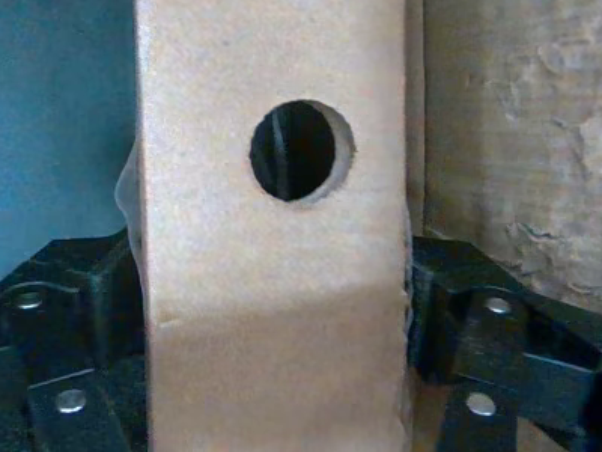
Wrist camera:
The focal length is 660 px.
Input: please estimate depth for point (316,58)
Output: 118 mm.
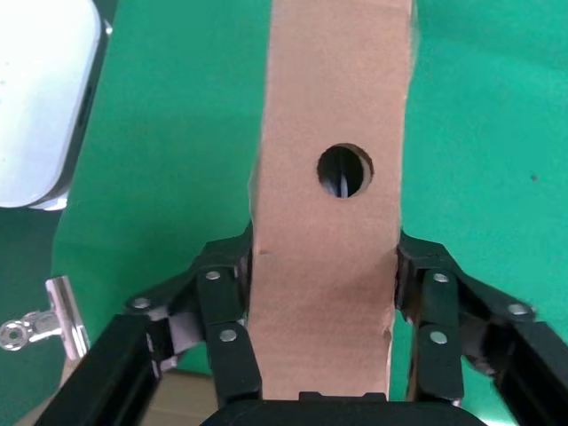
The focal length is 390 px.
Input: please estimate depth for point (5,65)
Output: 424 mm.
